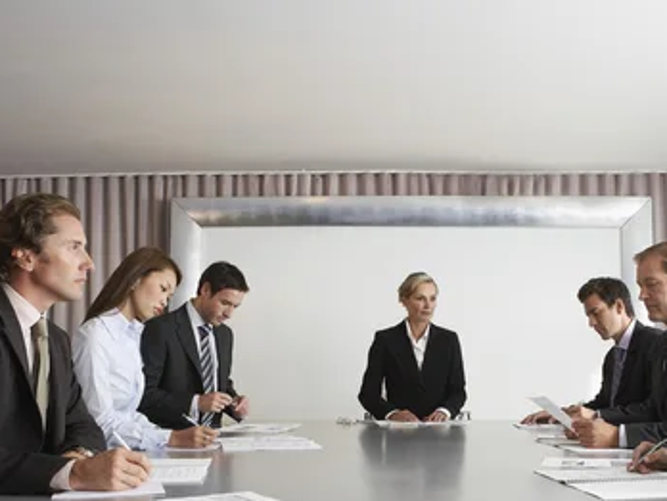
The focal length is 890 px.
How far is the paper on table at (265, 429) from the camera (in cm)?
354.1
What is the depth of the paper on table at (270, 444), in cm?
277.3
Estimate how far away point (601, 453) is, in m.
2.750
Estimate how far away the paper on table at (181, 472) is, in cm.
201.0
